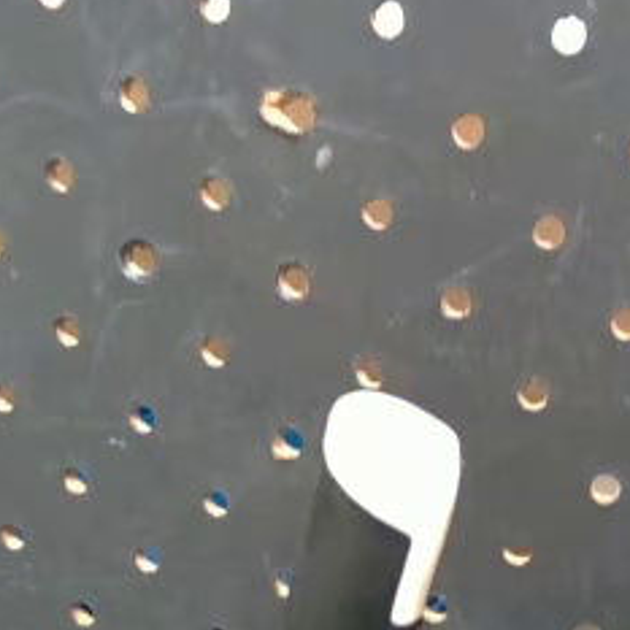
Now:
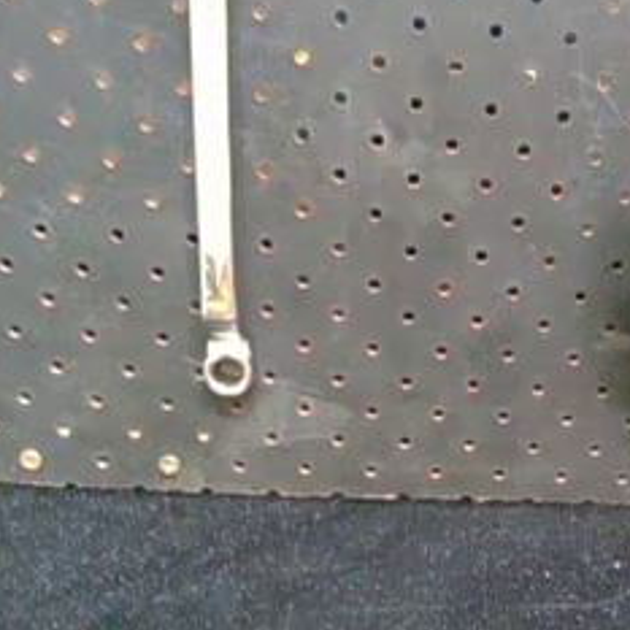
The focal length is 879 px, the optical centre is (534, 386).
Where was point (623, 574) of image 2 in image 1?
out of view
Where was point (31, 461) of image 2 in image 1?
out of view
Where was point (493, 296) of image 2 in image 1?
out of view
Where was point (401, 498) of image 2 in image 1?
out of view
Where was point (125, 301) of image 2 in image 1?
out of view
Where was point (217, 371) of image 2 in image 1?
out of view
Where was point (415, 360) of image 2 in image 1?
out of view
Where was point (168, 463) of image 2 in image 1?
out of view
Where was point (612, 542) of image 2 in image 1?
out of view
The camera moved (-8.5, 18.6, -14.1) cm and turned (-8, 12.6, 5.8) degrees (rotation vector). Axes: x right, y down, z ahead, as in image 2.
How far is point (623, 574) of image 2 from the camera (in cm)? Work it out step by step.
Same point in image 1: out of view, so can't triangulate
Depth ~ 34.2 cm
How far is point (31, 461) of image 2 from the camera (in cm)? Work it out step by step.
Same point in image 1: out of view, so can't triangulate
Depth ~ 35.1 cm
